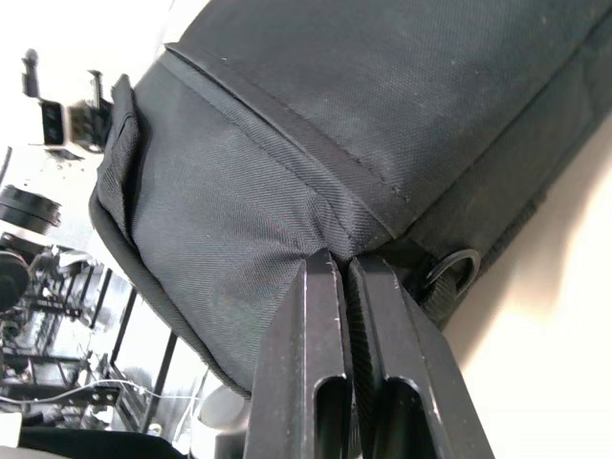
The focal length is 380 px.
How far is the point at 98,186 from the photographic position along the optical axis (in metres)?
0.17

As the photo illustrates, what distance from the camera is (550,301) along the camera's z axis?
19.1 cm

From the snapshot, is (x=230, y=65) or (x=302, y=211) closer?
(x=302, y=211)

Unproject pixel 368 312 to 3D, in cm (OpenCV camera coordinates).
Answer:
(1.2, 1.6, 7.2)

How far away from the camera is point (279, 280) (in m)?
0.11

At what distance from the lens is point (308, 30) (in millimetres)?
133

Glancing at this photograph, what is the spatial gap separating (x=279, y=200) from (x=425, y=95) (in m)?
0.05

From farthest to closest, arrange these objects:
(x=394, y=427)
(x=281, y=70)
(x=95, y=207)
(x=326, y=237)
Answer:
(x=95, y=207)
(x=281, y=70)
(x=326, y=237)
(x=394, y=427)

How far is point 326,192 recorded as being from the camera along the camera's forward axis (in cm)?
9.7

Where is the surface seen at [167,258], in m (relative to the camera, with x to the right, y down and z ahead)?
(-0.054, 0.012, 0.147)

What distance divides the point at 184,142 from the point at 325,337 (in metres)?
0.11

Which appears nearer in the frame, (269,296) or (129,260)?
(269,296)

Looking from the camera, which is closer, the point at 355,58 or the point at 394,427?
the point at 394,427

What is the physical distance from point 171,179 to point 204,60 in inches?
2.00

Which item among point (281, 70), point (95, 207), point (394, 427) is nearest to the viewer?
point (394, 427)

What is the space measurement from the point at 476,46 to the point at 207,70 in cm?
9.7

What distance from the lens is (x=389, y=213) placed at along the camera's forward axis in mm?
94

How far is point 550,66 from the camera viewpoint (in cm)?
12.2

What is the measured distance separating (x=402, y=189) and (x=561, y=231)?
0.481 ft

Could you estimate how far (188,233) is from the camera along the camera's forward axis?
139 millimetres

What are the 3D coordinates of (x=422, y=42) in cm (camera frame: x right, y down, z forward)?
(3.5, -5.5, 11.1)

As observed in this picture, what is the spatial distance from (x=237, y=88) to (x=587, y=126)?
15.8 centimetres

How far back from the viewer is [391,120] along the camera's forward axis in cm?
10.3
